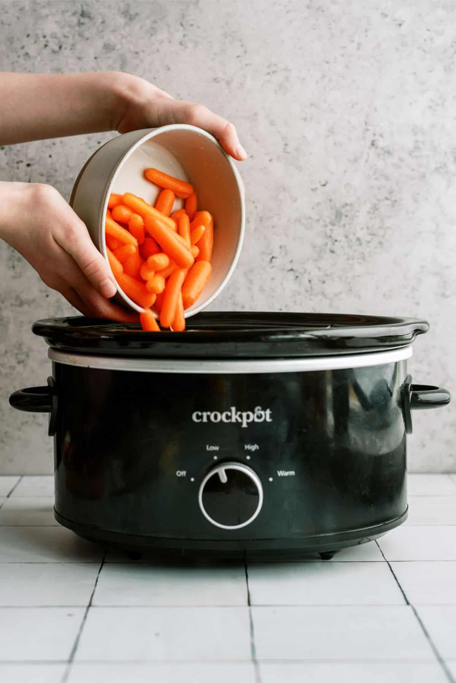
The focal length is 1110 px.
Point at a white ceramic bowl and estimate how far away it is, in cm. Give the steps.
Location: (179, 163)
Edges: (94, 154), (243, 230)
Size in pixels = √((243 - 94)² + (230 - 154)²) = 167 px
Physical size ≈ 18.6 cm
Depth = focal length · physical size / size in pixels = 1110 · 18.6 / 167 = 123.6 cm
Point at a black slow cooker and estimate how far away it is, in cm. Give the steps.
Location: (231, 432)
Edges: (13, 405), (447, 402)
Size in pixels = √((447 - 13)² + (405 - 402)²) = 434 px
Physical size ≈ 40.0 cm
Depth = focal length · physical size / size in pixels = 1110 · 40.0 / 434 = 102.3 cm
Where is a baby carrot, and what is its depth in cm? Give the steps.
Location: (171, 297)
Edges: (163, 326), (180, 267)
Size in pixels = √((180 - 163)² + (326 - 267)²) = 61 px
Physical size ≈ 6.3 cm
Depth = focal length · physical size / size in pixels = 1110 · 6.3 / 61 = 114.6 cm
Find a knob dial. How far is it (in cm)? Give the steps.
Location: (230, 495)
Edges: (223, 528), (238, 462)
Size in pixels = √((238 - 223)² + (528 - 462)²) = 68 px
Physical size ≈ 6.1 cm
Depth = focal length · physical size / size in pixels = 1110 · 6.1 / 68 = 99.6 cm
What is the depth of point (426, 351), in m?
1.494
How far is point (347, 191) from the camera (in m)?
1.469
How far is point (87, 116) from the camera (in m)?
1.283
